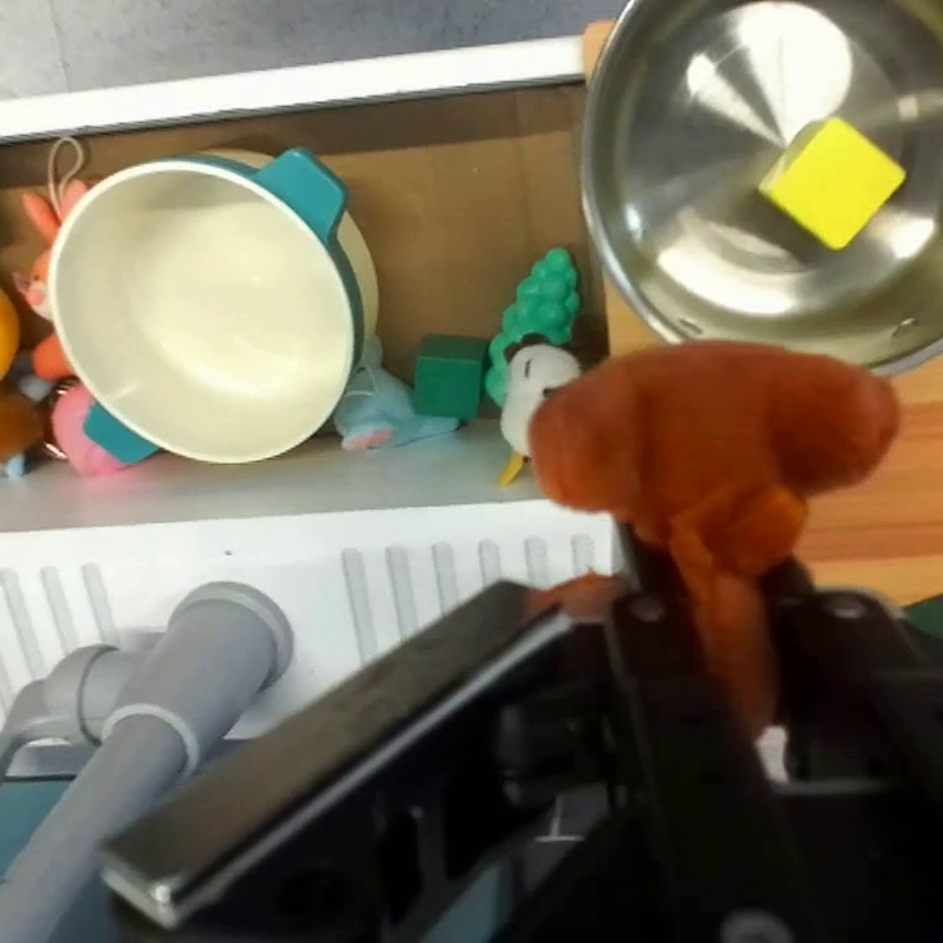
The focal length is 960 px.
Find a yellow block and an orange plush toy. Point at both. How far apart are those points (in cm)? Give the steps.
Yellow block: pixel (834, 185), depth ≈ 31.3 cm
Orange plush toy: pixel (713, 425), depth ≈ 14.7 cm
Gap in the image plane ≈ 11.0 cm
Depth gap = 31.3 - 14.7 = 16.6 cm
Total distance = sqrt(gap in the image plane^2 + depth gap^2) = sqrt(11.0^2 + 16.6^2) = 19.9 cm
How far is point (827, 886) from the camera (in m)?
0.082
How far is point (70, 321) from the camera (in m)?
0.390
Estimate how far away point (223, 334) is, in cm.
44.0
